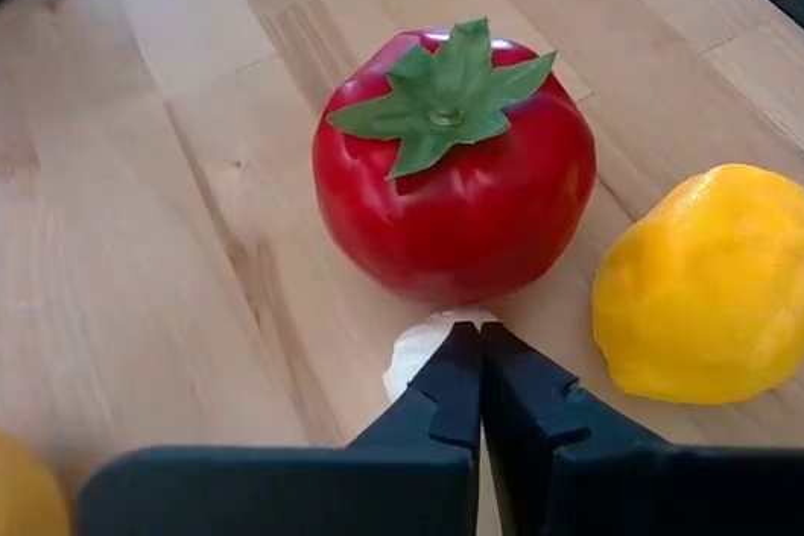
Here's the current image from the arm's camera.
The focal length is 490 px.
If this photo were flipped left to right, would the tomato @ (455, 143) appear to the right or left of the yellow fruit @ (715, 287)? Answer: Right.
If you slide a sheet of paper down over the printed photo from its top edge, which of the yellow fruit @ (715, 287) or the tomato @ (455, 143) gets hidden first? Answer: The tomato.
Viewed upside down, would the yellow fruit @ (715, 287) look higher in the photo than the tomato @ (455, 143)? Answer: Yes.
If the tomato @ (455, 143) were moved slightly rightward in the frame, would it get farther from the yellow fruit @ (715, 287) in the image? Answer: No.
